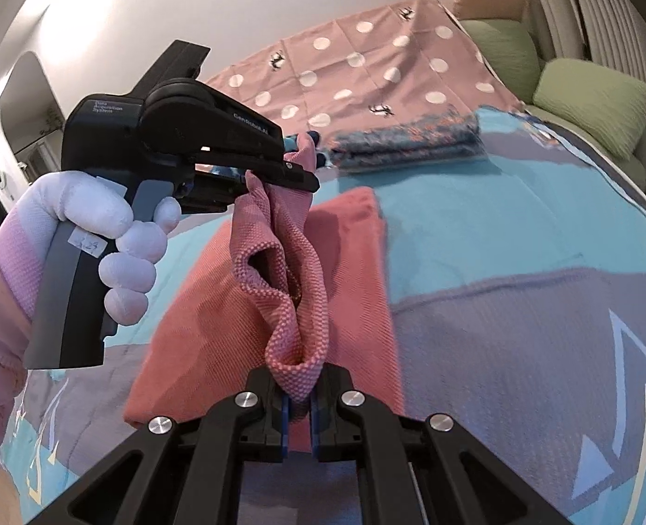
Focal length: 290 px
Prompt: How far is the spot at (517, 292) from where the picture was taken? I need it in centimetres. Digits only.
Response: 16.8

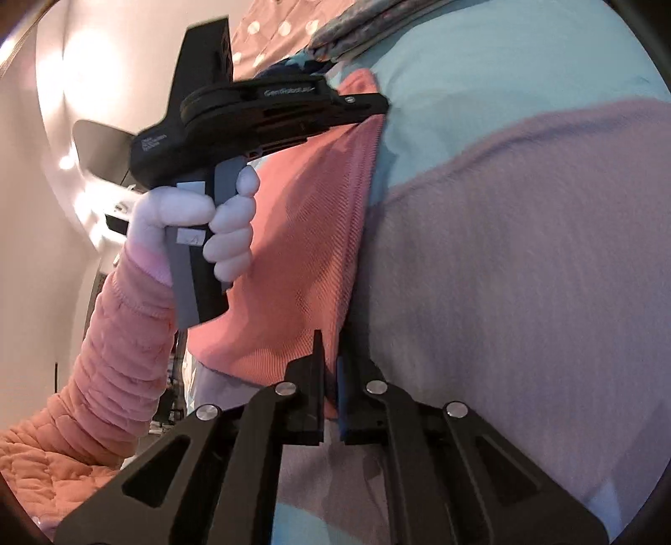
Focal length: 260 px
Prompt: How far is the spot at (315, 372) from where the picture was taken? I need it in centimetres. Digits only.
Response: 9.6

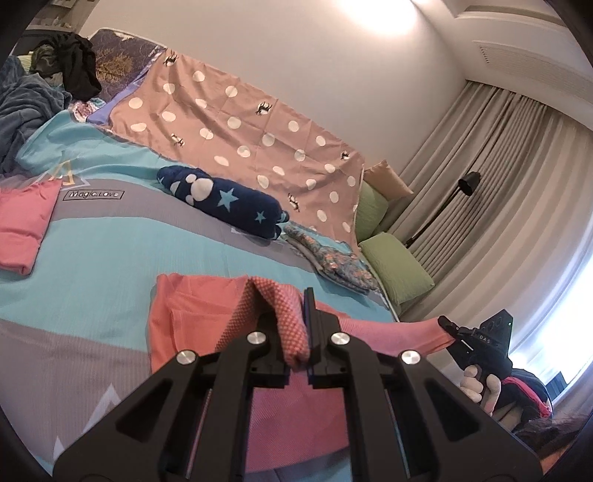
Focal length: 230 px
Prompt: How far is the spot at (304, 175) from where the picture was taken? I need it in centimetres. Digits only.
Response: 119.9

